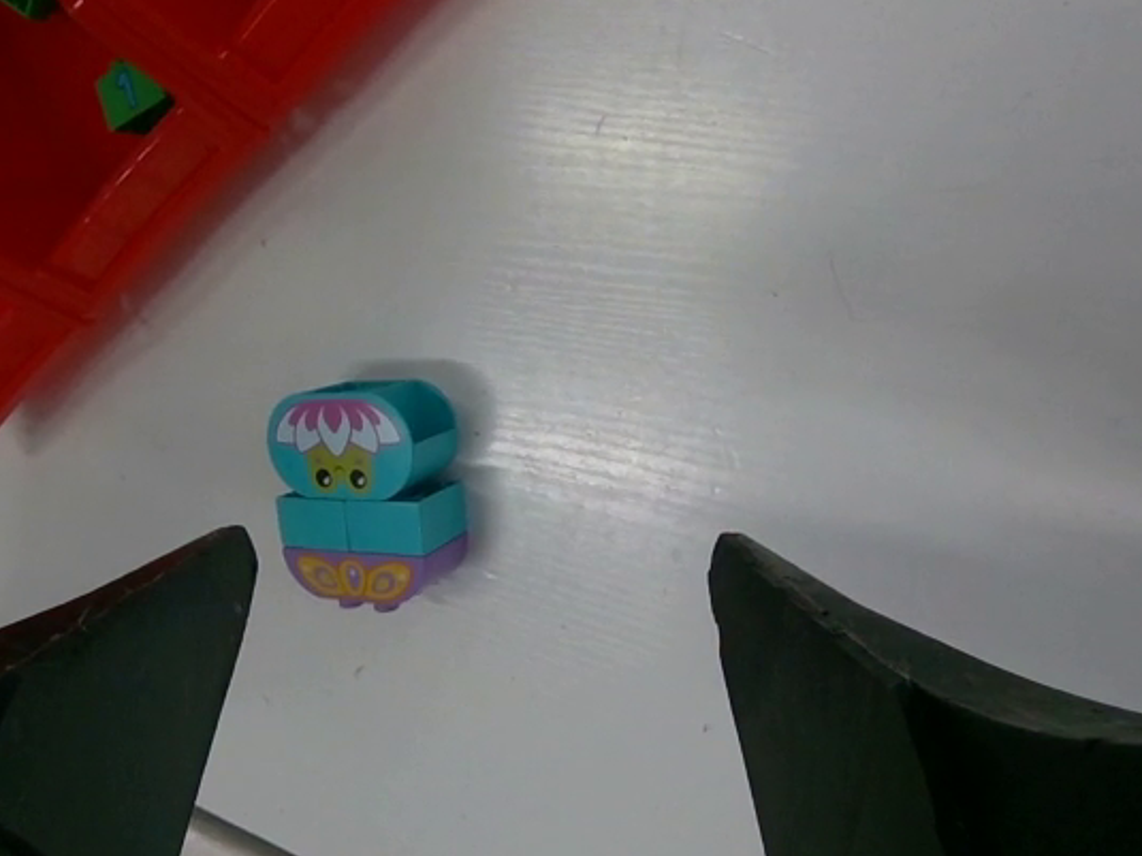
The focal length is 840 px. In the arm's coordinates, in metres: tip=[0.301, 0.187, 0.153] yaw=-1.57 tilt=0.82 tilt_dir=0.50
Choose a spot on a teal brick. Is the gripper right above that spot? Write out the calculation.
Teal brick: at (408, 526)
Going straight down, the gripper lands at: (690, 434)
Offset right in the picture ≈ -0.088 m
Offset up in the picture ≈ -0.033 m
Picture right, in the arm's axes = (cos(yaw), sin(yaw)) = (cos(-1.57), sin(-1.57)) = (0.001, -1.000)
Picture up, in the arm's axes = (-sin(yaw), cos(yaw)) = (1.000, 0.001)
Move = offset right × picture right + offset up × picture up = -0.088 × (0.001, -1.000) + (-0.033) × (1.000, 0.001) = (-0.033, 0.088) m
Goal = tip + move = (0.301, 0.187) + (-0.033, 0.088) = (0.268, 0.275) m
Distance to move = √((-0.033)² + 0.088²) = 0.094 m
Lined up (within 0.02 m)? 0.094 ≥ 0.02, so no
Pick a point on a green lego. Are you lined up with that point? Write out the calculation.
Green lego: at (137, 103)
Going straight down, the gripper lands at: (690, 434)
Offset right in the picture ≈ -0.191 m
Offset up in the picture ≈ 0.112 m
Picture right, in the arm's axes = (cos(yaw), sin(yaw)) = (cos(-1.57), sin(-1.57)) = (0.001, -1.000)
Picture up, in the arm's axes = (-sin(yaw), cos(yaw)) = (1.000, 0.001)
Move = offset right × picture right + offset up × picture up = -0.191 × (0.001, -1.000) + 0.112 × (1.000, 0.001) = (0.112, 0.191) m
Goal = tip + move = (0.301, 0.187) + (0.112, 0.191) = (0.413, 0.378) m
Distance to move = √(0.112² + 0.191²) = 0.221 m
Lined up (within 0.02 m)? 0.221 ≥ 0.02, so no
